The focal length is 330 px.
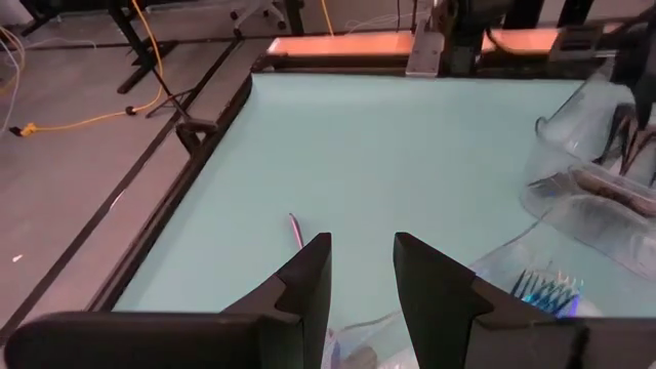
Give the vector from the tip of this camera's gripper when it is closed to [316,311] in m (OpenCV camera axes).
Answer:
(-0.013, 0.007, -0.039)

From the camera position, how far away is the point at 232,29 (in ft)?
9.18

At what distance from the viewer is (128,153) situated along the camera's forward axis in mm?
1955

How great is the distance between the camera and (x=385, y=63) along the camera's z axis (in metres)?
0.58

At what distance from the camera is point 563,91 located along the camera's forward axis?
464 mm

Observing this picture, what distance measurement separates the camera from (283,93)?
58.1 cm

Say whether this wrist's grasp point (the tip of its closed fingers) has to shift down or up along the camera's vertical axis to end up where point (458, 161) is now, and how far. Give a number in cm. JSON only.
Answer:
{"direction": "up", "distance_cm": 5.4}

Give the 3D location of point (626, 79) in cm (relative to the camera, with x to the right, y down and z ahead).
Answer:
(25.7, -9.5, 28.6)

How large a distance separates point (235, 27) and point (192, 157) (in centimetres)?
267.1

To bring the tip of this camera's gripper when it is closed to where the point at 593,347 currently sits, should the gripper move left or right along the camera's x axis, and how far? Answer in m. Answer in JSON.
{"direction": "right", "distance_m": 0.018}

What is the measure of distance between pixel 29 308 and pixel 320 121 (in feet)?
5.37

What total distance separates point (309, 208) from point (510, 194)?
0.24 m

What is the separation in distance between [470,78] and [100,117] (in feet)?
8.31

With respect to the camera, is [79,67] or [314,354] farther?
[79,67]

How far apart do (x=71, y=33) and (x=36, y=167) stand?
209.9 centimetres

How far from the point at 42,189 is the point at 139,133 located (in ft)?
1.97

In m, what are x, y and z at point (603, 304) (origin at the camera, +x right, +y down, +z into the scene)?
(0.244, 0.105, 0.294)

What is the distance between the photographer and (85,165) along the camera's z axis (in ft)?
6.40

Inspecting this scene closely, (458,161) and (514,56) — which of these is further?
(514,56)

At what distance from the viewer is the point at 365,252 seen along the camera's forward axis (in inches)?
14.50

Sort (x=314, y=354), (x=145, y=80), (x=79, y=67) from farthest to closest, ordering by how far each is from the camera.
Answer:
(x=79, y=67)
(x=145, y=80)
(x=314, y=354)

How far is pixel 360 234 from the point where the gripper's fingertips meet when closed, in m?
0.28

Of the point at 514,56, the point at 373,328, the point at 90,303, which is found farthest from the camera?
the point at 514,56

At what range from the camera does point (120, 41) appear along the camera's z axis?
298.9 cm

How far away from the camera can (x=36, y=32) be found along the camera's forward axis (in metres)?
3.50

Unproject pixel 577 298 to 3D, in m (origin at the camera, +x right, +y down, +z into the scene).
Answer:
(0.223, 0.100, 0.297)

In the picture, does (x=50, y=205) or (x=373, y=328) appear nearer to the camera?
(x=373, y=328)
